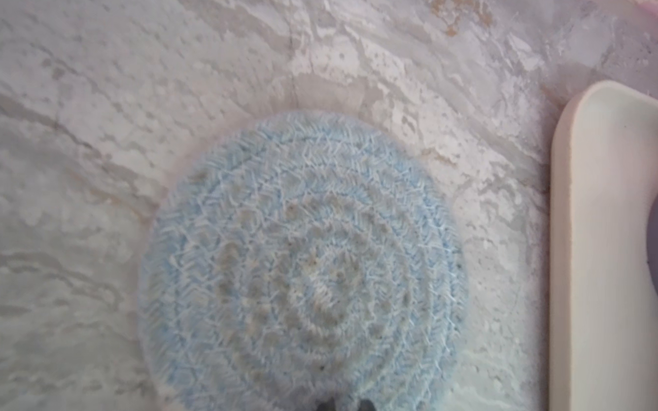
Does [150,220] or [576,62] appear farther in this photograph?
[576,62]

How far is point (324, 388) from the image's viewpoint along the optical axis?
0.101 m

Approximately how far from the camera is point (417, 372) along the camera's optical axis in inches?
4.45

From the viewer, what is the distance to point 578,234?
146 millimetres

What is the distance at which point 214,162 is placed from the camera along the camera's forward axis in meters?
0.098

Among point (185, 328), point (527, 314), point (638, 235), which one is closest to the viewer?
point (185, 328)

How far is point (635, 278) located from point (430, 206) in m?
0.132

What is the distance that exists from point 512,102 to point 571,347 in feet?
0.320

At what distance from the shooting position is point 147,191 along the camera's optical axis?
0.307ft

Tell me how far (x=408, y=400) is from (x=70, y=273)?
10.6cm

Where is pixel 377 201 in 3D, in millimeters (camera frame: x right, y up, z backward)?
(16, 1, -108)

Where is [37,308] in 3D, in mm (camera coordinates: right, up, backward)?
(-70, -23, -83)

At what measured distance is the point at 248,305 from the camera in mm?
97

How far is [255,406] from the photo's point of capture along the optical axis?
3.73 inches

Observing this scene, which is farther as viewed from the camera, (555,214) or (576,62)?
(576,62)

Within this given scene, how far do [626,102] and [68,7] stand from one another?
22.0 cm

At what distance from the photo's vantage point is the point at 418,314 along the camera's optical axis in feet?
0.369

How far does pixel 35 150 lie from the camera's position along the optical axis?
8.7 centimetres

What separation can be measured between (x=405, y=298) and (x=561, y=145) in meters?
0.094

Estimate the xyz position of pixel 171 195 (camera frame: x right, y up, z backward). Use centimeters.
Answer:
(-4.3, 0.2, -9.5)

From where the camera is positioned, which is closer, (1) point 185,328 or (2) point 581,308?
(1) point 185,328

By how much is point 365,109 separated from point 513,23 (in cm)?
9.0

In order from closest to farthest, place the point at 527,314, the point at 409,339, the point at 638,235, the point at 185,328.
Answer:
1. the point at 185,328
2. the point at 409,339
3. the point at 527,314
4. the point at 638,235
